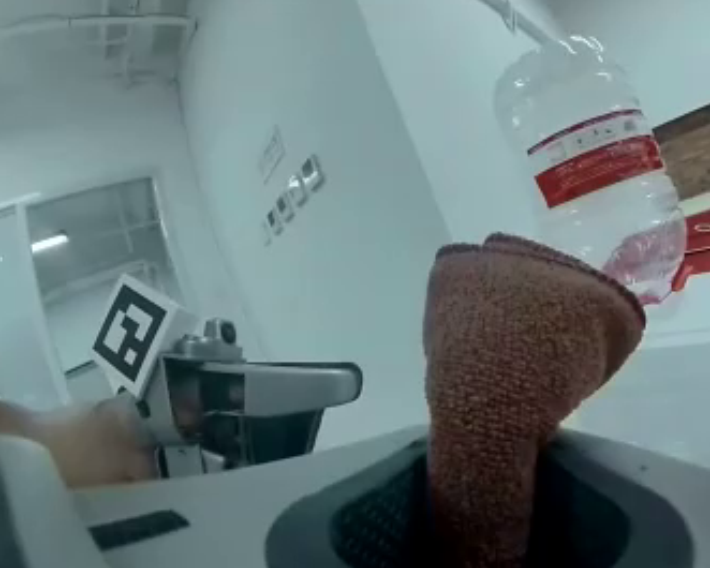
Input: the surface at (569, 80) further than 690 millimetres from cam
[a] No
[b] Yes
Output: [a] No
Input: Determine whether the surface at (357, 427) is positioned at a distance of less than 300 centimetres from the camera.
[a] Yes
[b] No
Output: [a] Yes
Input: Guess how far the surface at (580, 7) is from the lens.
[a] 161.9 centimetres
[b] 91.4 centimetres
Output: [a] 161.9 centimetres
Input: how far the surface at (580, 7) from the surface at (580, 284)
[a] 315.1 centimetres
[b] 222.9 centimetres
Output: [a] 315.1 centimetres
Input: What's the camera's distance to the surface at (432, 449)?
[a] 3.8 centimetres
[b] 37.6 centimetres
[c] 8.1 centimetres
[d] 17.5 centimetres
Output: [c] 8.1 centimetres
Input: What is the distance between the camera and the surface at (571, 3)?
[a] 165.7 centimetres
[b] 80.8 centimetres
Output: [a] 165.7 centimetres
